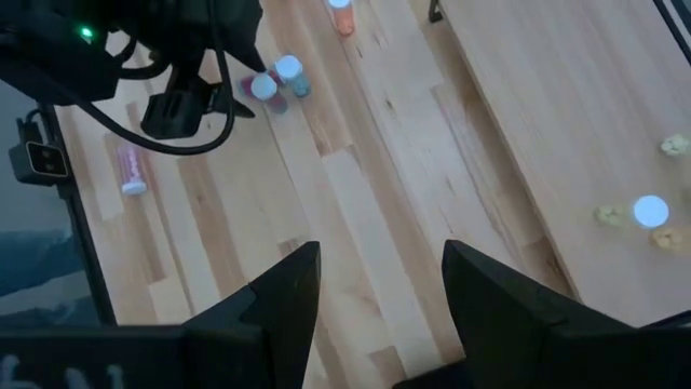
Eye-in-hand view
(1) How far does the hand have to reach forward to get level with the pink white-capped medicine bottle at <133, 184>? [centimetres] No need to be exact. Format: JSON
Solution: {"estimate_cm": 31}
(2) left or right to line up w/ the pink white-capped medicine bottle at <133, 184>? Format: JSON
Solution: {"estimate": "left"}
